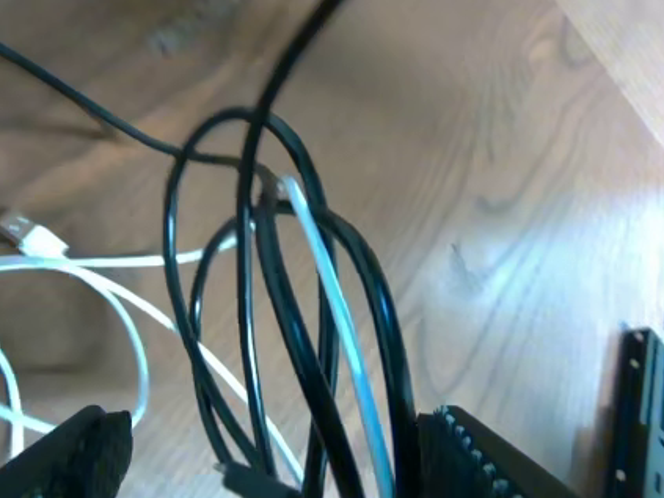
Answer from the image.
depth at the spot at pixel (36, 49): 22.4 centimeters
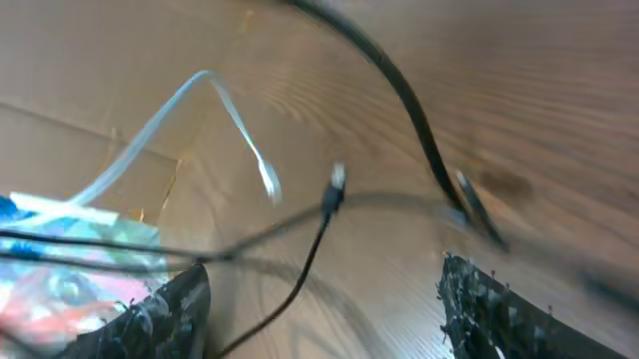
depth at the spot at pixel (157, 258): 101.0 centimeters
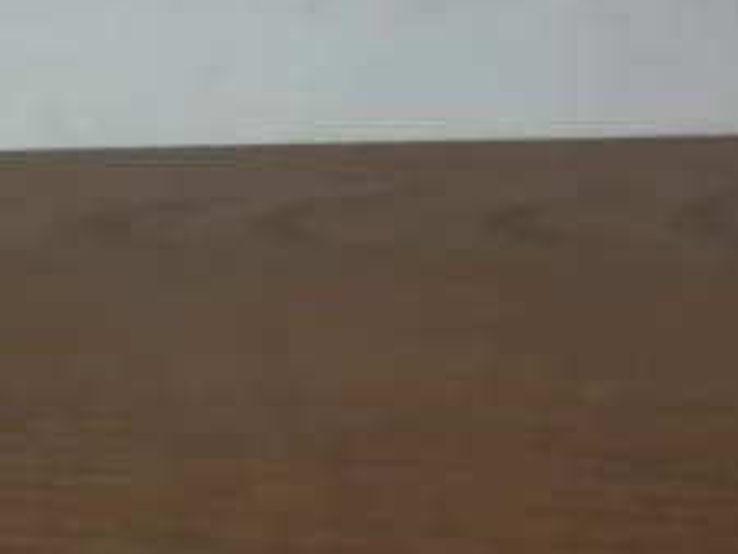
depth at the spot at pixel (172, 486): 35.6 centimeters
